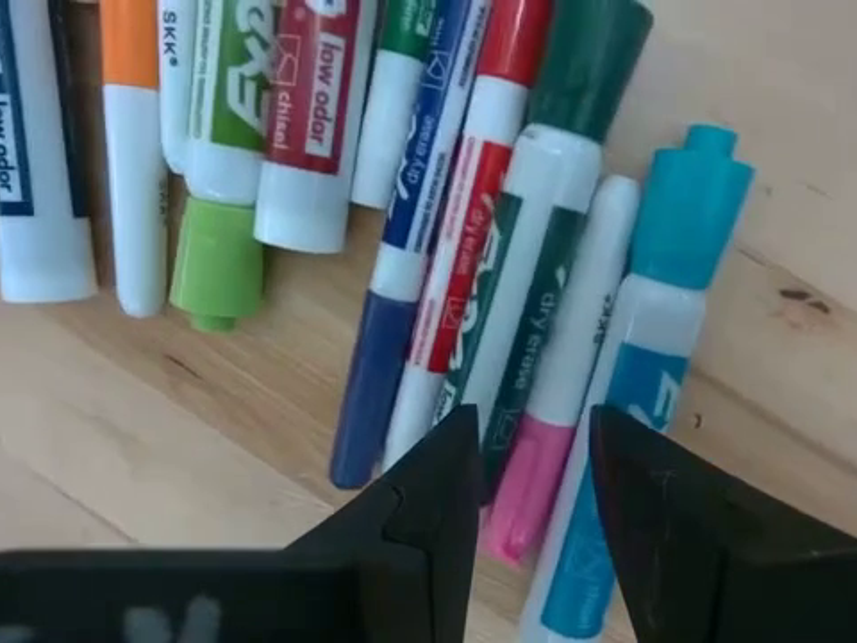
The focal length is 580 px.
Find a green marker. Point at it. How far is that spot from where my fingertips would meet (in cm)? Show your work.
Where the fingertips would meet: at (535, 422), depth ≈ 10.9 cm
Green marker: at (216, 279), depth ≈ 12.4 cm
Forward = object depth - fingertip depth = 12.4 - 10.9 = 1.5 cm
Right of the fingertips ≈ -6.7 cm
Down from the fingertips ≈ -2.8 cm
Distance = √(forward² + right² + down²) = √(1.5² + (-6.7)² + (-2.8)²) = 7.4 cm
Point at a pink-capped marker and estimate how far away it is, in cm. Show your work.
Pixel: (515, 527)
Edge pixels: (504, 561), (630, 180)
Span in the image = √((630 - 504)² + (561 - 180)²) = 401 px
Physical span ≈ 8.4 cm
Depth = focal length · physical span / span in the image = 580 · 8.4 / 401 = 12.1 cm
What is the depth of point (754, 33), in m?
0.109
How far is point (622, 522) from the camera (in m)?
0.087
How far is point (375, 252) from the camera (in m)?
0.131
